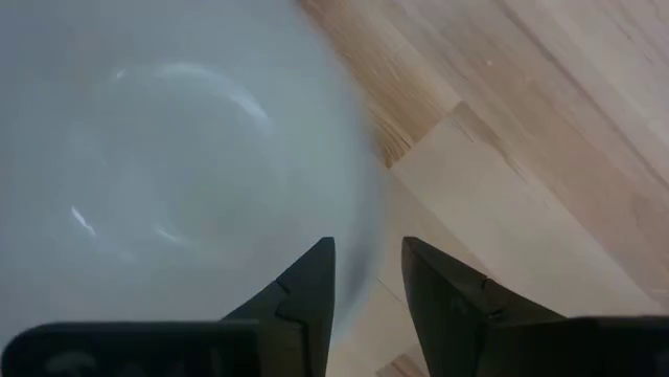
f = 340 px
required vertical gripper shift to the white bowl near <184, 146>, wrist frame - up 2.1cm
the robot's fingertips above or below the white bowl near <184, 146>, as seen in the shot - below
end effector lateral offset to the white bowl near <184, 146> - left 7.8cm
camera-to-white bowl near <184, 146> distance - 15.0cm
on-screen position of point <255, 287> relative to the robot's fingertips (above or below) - below
